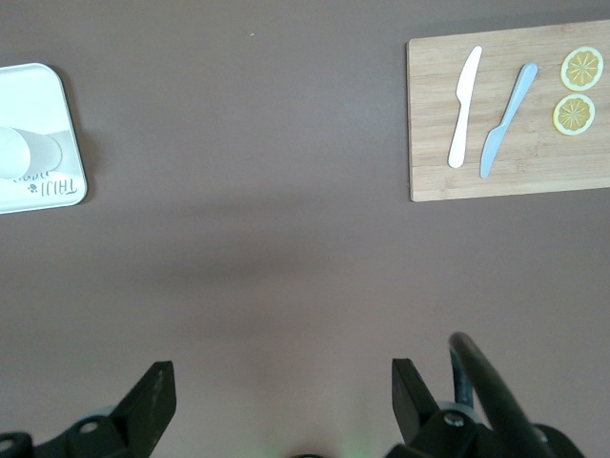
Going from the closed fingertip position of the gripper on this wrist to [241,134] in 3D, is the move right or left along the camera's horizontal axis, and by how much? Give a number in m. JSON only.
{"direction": "left", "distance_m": 0.093}

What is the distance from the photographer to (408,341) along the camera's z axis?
0.65m

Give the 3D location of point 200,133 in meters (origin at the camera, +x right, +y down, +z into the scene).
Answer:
(-0.169, -0.154, 0.582)

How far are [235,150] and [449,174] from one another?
0.34 meters

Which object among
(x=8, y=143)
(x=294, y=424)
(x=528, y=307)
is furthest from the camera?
(x=294, y=424)

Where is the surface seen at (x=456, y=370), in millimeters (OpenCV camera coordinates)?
(62, 58, 153)

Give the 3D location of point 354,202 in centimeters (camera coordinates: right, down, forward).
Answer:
(7.5, -4.5, 59.7)

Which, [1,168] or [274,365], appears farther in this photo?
[274,365]

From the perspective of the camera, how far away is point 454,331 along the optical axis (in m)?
0.64

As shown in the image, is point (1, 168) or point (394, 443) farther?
point (394, 443)

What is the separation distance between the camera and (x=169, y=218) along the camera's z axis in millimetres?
612

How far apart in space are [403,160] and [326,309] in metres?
0.28

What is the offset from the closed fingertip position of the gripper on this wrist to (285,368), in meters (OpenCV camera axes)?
(-0.029, 0.189, 0.500)

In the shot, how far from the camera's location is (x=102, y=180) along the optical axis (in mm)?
603

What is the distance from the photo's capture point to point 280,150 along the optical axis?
0.58 metres

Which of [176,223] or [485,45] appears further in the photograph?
[176,223]

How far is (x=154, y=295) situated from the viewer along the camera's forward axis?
2.105 feet

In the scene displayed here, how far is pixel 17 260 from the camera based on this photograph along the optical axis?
2.089ft

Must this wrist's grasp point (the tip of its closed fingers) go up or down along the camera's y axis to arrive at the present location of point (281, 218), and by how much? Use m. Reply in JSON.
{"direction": "up", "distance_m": 0.079}

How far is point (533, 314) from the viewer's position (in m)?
0.63

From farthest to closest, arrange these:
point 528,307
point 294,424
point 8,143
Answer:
point 294,424 → point 528,307 → point 8,143

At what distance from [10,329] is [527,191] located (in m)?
0.92

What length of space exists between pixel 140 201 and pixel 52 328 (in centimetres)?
29.7

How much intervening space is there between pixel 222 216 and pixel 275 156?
13.2 cm

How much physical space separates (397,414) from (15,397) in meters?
0.85

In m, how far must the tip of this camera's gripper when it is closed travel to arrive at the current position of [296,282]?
0.47

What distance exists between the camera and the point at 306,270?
2.045 feet
